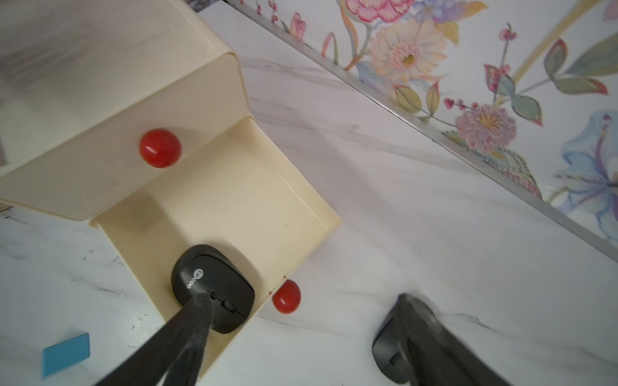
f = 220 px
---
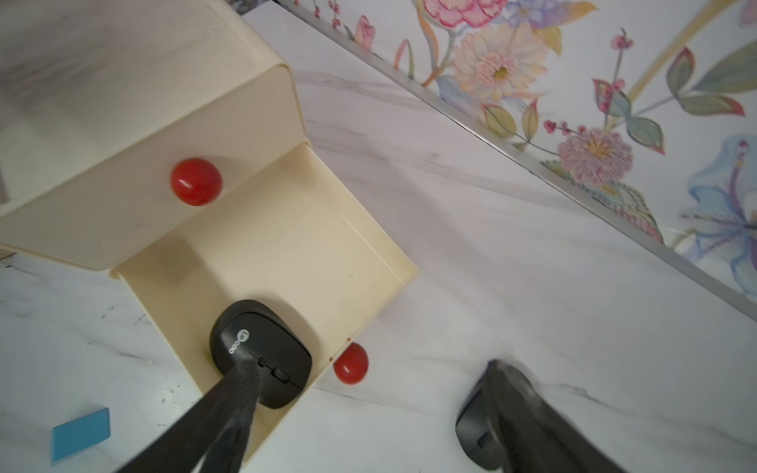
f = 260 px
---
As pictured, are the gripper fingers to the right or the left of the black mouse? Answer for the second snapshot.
Right

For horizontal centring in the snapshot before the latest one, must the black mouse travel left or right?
Right

